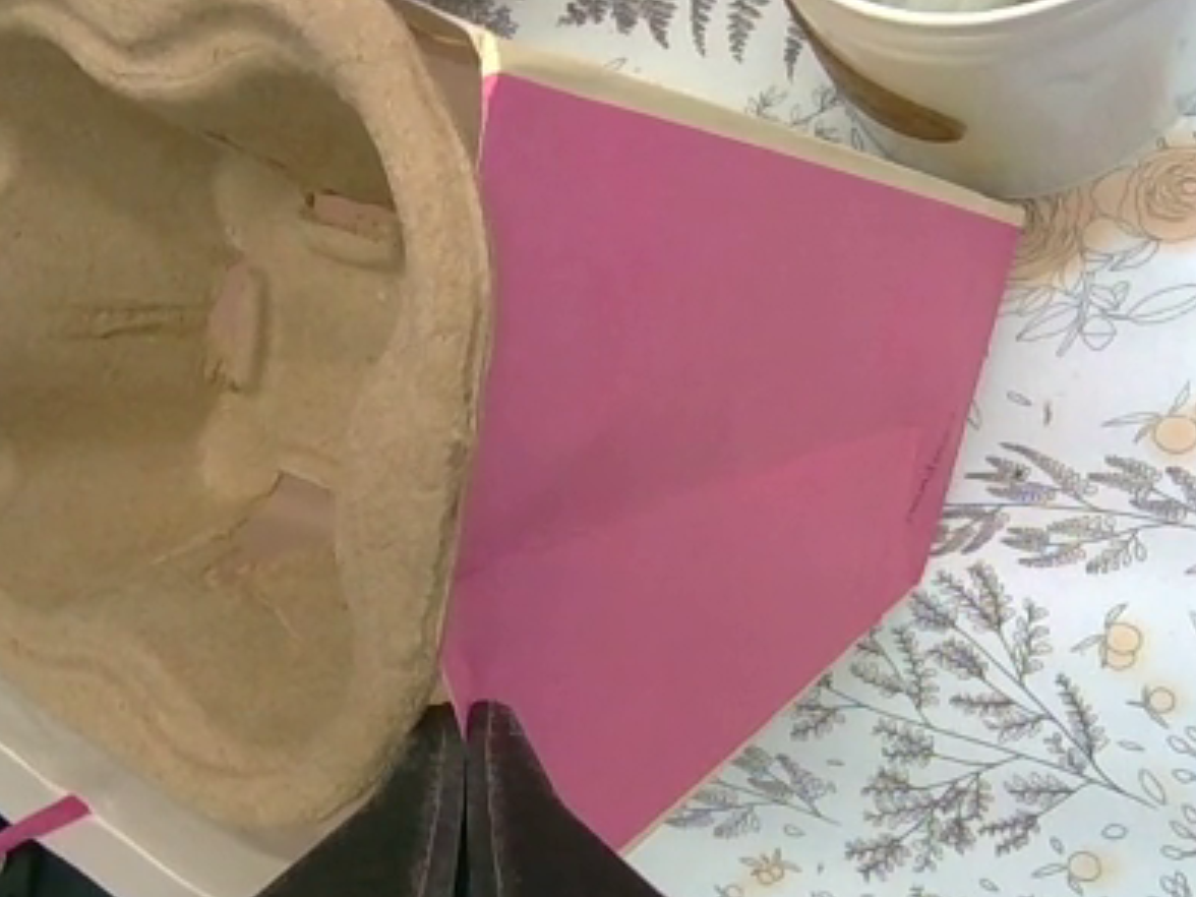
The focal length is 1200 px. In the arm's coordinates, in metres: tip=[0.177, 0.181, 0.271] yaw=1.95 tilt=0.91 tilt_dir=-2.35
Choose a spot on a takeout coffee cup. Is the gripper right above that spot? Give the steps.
Takeout coffee cup: pixel (1023, 99)
Where the gripper would land: (851, 590)
Offset right in the picture ≈ 0.052 m
Offset up in the picture ≈ 0.115 m
Picture right, in the arm's axes = (cos(yaw), sin(yaw)) = (cos(1.95), sin(1.95)) = (-0.370, 0.929)
Picture up, in the arm's axes = (-sin(yaw), cos(yaw)) = (-0.929, -0.370)
Move = offset right × picture right + offset up × picture up = 0.052 × (-0.370, 0.929) + 0.115 × (-0.929, -0.370) = (-0.126, 0.006) m
Goal = tip + move = (0.177, 0.181) + (-0.126, 0.006) = (0.051, 0.187) m
Distance to move = √((-0.126)² + 0.006²) = 0.126 m
Lined up (within 0.02 m)? 0.126 ≥ 0.02, so no
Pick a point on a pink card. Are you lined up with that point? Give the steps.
Pink card: pixel (739, 343)
Where the gripper would land: (851, 590)
Offset right in the picture ≈ 0.019 m (measured in the arm's xy plane; from this camera angle, the point appears left of the landing spot)
Offset up in the picture ≈ 0.053 m
Picture right, in the arm's axes = (cos(yaw), sin(yaw)) = (cos(1.95), sin(1.95)) = (-0.370, 0.929)
Picture up, in the arm's axes = (-sin(yaw), cos(yaw)) = (-0.929, -0.370)
Move = offset right × picture right + offset up × picture up = 0.019 × (-0.370, 0.929) + 0.053 × (-0.929, -0.370) = (-0.056, -0.002) m
Goal = tip + move = (0.177, 0.181) + (-0.056, -0.002) = (0.121, 0.179) m
Distance to move = √((-0.056)² + (-0.002)²) = 0.056 m
Lined up (within 0.02 m)? 0.056 ≥ 0.02, so no
